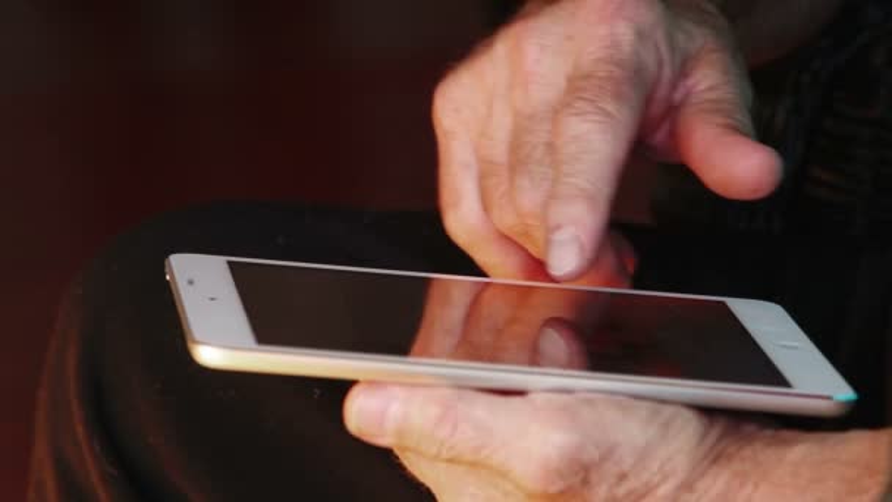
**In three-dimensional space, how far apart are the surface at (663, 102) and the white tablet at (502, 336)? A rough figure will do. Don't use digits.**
eleven centimetres

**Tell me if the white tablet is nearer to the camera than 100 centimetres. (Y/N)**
Y

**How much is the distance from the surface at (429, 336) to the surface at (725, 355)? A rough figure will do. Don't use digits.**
nine centimetres

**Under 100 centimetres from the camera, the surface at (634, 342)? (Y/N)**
Y

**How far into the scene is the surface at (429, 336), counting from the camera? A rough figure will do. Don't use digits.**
fifty-one centimetres

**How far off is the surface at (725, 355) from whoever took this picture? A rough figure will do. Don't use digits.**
fifty-two centimetres

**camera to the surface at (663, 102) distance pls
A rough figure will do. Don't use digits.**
fifty-seven centimetres

